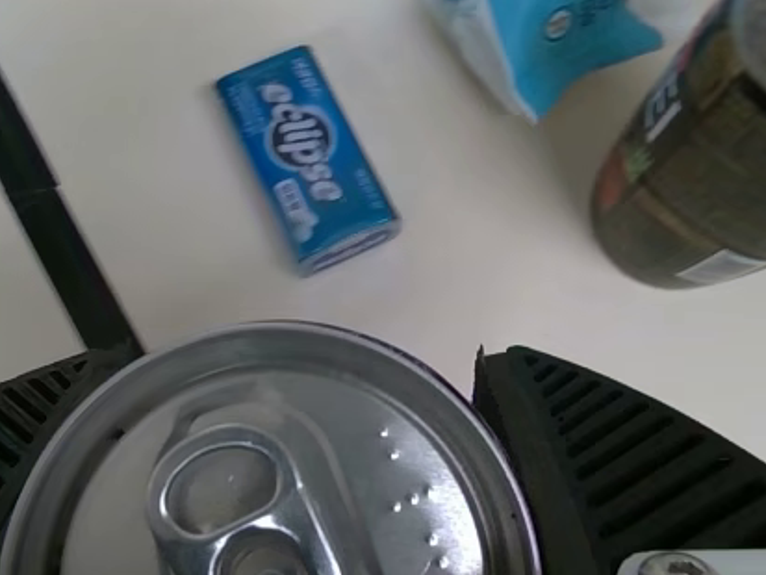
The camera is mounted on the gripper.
**Measure the width of the small blue box at (334, 212) from the image.**
1.5 inches

**Need to know how long the small blue box at (334, 212) is before moving on.**
3.1 inches

